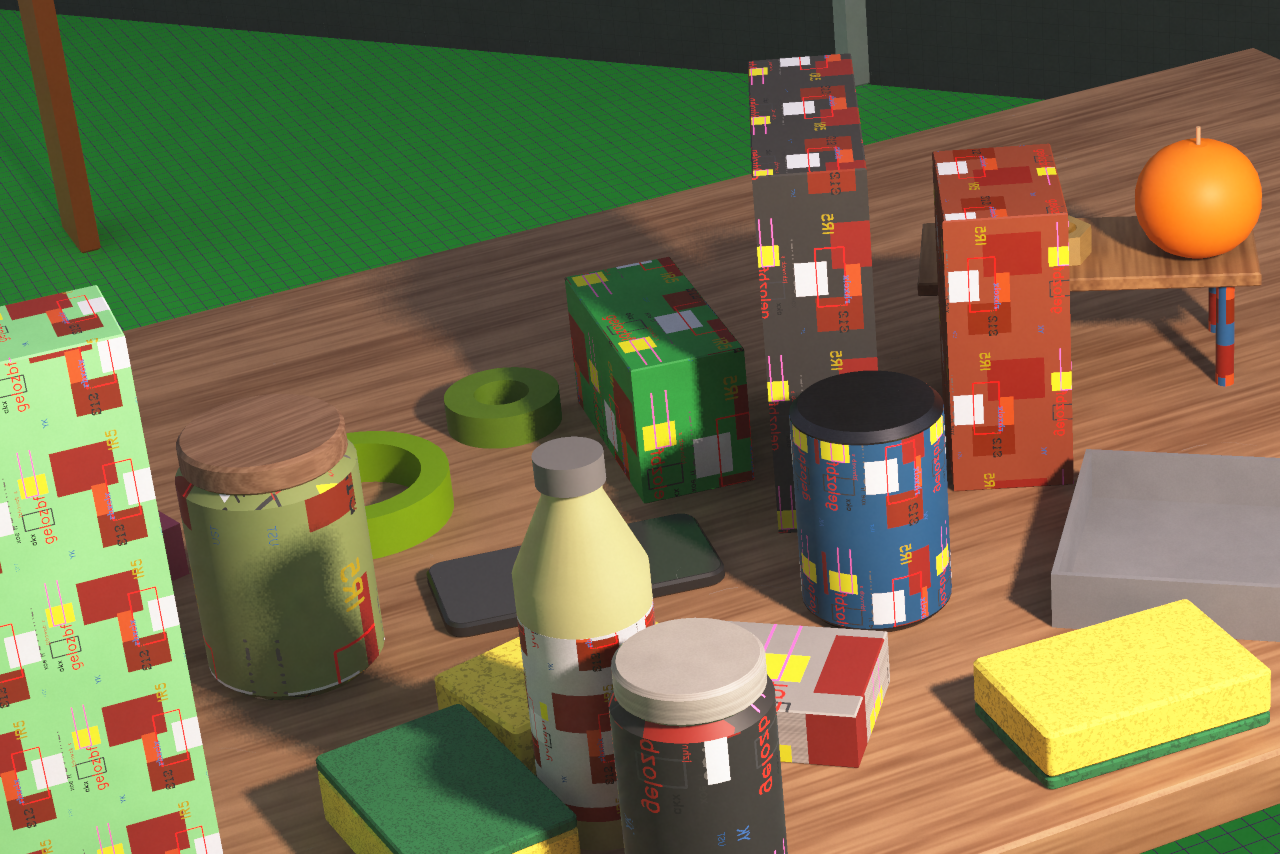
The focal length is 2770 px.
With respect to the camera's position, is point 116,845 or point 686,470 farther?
point 686,470

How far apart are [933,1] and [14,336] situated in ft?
11.253

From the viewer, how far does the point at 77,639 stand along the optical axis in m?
1.065

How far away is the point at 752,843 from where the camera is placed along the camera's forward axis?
44.43 inches

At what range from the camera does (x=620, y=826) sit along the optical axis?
1.201 meters

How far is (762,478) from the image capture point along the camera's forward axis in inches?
59.09

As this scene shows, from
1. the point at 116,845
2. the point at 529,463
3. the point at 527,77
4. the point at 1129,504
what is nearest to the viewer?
the point at 116,845

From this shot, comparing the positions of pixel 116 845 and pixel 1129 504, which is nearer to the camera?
pixel 116 845

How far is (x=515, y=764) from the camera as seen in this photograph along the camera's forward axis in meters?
1.211

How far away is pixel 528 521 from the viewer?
1.481 meters

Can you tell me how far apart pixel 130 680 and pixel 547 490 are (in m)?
0.188

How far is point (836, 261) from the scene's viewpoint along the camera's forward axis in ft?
4.506

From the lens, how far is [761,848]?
113.3 cm

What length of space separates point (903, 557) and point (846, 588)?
3.2 centimetres

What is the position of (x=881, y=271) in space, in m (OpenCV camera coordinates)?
(0.151, -0.097, 1.733)

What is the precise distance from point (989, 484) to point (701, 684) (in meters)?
0.405

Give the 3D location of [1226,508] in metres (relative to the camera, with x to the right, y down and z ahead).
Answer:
(0.300, 0.042, 1.420)
